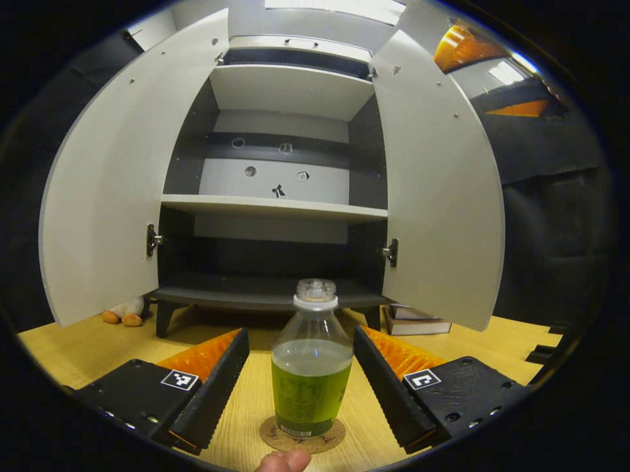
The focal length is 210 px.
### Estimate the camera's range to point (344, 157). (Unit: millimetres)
The distance from the camera to point (344, 157) is 677 millimetres.

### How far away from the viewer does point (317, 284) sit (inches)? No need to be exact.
From the viewpoint of this photo, point (317, 284) is 6 inches away.

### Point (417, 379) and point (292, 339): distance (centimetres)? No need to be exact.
The real-world distance between point (417, 379) and point (292, 339) is approximately 9 centimetres.

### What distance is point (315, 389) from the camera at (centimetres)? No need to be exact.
Seen from the camera, point (315, 389) lies at a depth of 11 centimetres.

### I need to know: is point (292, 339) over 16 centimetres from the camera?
no

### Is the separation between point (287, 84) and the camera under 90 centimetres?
yes

